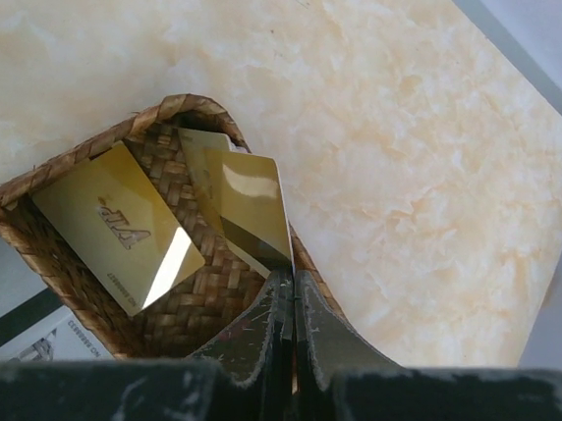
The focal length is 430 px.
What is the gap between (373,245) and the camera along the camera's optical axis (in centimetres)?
33.1

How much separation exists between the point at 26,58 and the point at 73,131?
40 millimetres

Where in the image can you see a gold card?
(253, 211)

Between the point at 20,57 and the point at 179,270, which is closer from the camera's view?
the point at 20,57

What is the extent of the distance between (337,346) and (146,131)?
202 mm

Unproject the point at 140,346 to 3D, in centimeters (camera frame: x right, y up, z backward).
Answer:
(-8.1, -7.9, -24.9)

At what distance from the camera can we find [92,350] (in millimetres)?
237

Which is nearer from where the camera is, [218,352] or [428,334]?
[218,352]

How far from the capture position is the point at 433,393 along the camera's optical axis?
0.103 ft

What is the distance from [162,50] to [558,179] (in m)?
0.406

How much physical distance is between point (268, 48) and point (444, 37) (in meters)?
0.157

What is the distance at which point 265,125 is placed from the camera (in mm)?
279

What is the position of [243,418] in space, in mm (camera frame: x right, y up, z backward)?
(-4, -24, -49)

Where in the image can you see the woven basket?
(84, 159)

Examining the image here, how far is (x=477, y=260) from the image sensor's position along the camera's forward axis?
1.272ft

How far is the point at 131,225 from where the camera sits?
24.5cm

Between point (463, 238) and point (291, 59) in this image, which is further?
point (463, 238)

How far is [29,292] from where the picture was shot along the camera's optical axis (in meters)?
0.226

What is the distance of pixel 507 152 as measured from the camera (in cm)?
38.6
